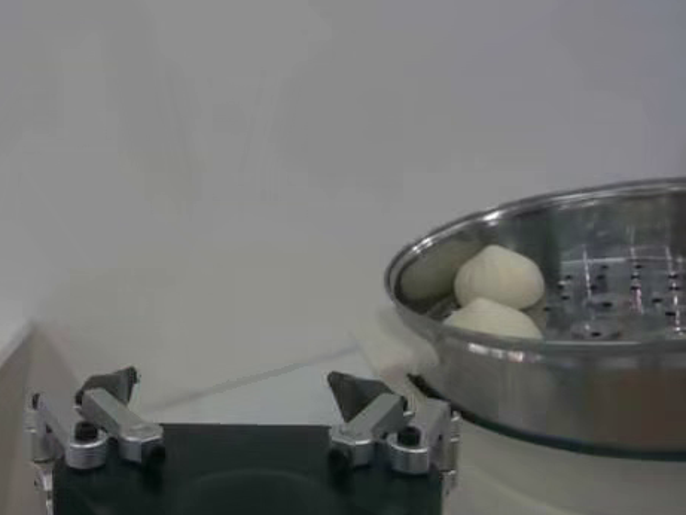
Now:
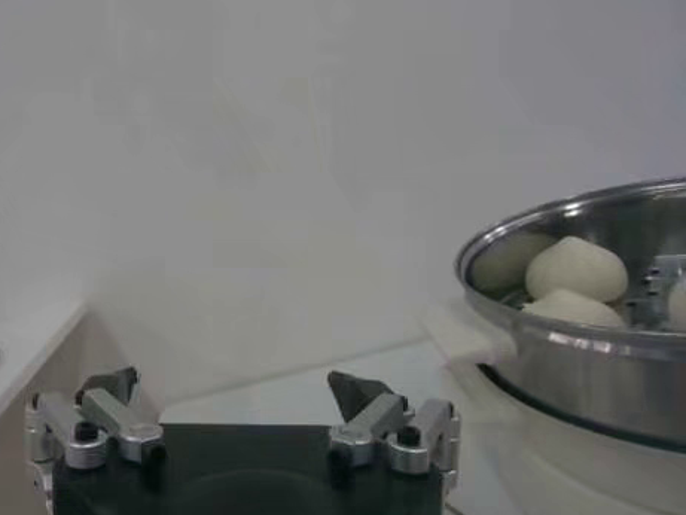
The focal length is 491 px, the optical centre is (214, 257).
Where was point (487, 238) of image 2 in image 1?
[415, 250]
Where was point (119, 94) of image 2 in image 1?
[58, 109]
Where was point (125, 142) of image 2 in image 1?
[66, 157]
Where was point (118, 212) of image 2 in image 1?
[60, 228]
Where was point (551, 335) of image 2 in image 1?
[470, 345]
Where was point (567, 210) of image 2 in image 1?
[488, 220]
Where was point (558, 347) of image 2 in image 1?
[476, 357]
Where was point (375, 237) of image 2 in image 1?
[318, 247]
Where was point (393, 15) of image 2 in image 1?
[327, 32]
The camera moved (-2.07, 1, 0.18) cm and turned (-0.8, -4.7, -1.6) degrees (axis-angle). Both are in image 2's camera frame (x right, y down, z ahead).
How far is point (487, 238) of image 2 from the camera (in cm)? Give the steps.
Same point in image 1: (415, 250)
Lens distortion: small
With the camera's turn undone = (415, 250) rotated by (0.8, 4.7, 1.6) degrees = (464, 249)
Disparity in x = 464 - 487 = -23 px
Pixels from centre = 464 - 214 = 250 px
Depth = (focal length * move right - pixels from centre * move ahead) / disparity = (491 * (-2.07) - 250 * 0.18) / (-23) = (-1016.37 - 45) / (-23) = -1061.37 / (-23) = 46.1 cm
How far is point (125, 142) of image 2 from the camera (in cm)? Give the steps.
Same point in image 1: (66, 157)
Lens distortion: small
With the camera's turn undone = (66, 157) rotated by (0.8, 4.7, 1.6) degrees = (111, 149)
Disparity in x = 111 - 125 = -14 px
Pixels from centre = 111 - 214 = -103 px
Depth = (focal length * move right - pixels from centre * move ahead) / disparity = (491 * (-2.07) - (-103) * 0.18) / (-14) = (-1016.37 - (-18.54)) / (-14) = -997.83 / (-14) = 71.3 cm
